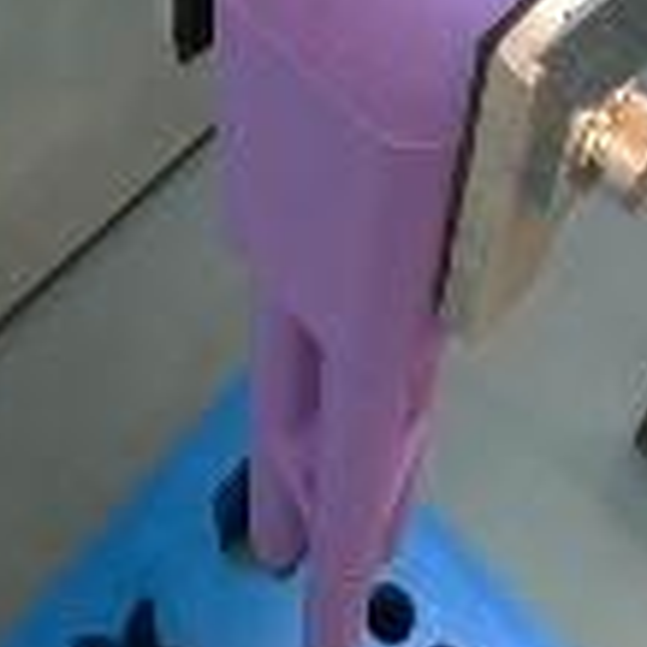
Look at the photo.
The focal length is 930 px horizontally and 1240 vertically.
- How far from the camera would you say the surface at (537, 353) is?
- The camera sees the surface at (537, 353) at a depth of 0.469m.
- How far does the surface at (608, 329) lie from the point of view of this shot?
- The camera sees the surface at (608, 329) at a depth of 0.480m.
- Work out how far the surface at (400, 169) is from the camera's viewpoint.
- Relative to the camera, the surface at (400, 169) sits at a depth of 0.134m.
